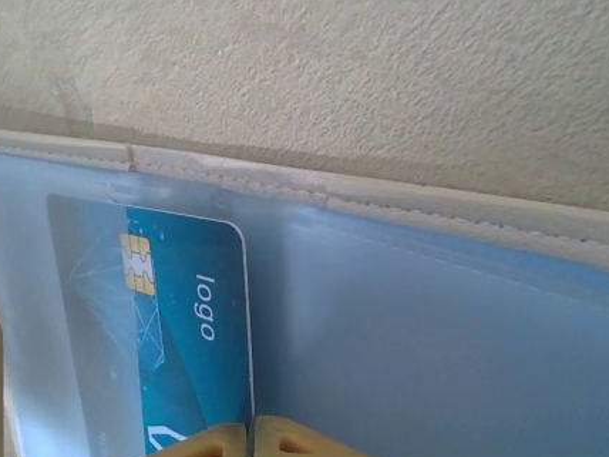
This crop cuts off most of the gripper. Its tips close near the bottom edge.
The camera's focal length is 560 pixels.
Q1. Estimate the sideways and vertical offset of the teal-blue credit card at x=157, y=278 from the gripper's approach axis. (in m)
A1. 0.02 m left, 0.02 m up.

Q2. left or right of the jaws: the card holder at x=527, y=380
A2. Right.

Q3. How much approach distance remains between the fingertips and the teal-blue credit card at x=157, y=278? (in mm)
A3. 21 mm.

